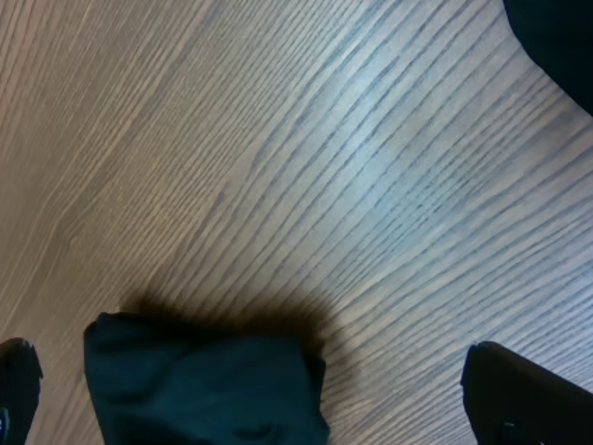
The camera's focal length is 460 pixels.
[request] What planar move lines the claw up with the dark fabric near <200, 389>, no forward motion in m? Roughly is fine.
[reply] 0.04 metres to the left and 0.19 metres down
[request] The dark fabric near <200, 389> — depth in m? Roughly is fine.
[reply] about 0.32 metres
